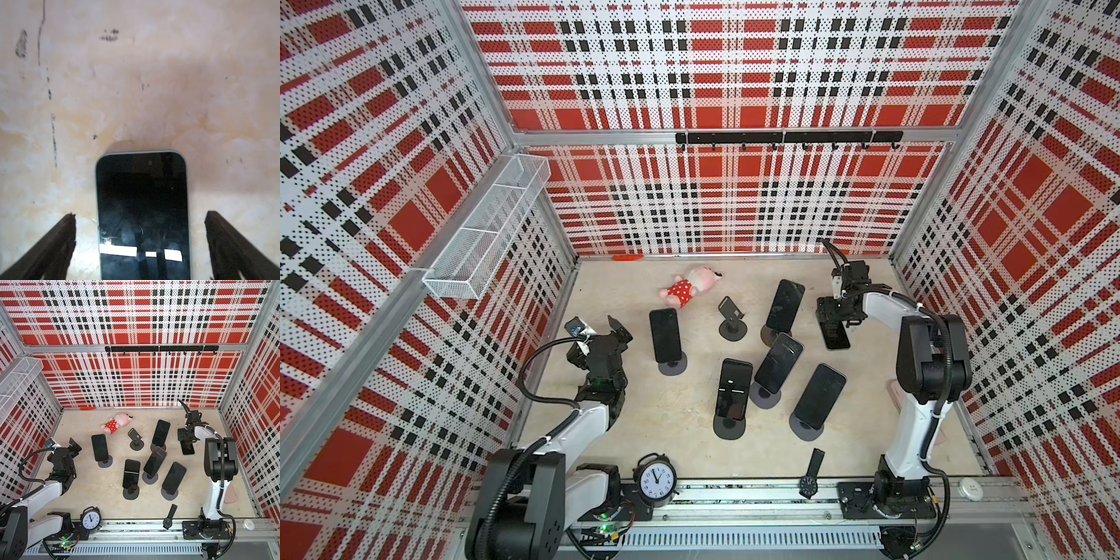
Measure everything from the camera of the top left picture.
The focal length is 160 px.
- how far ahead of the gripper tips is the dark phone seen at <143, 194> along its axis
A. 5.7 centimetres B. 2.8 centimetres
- B. 2.8 centimetres
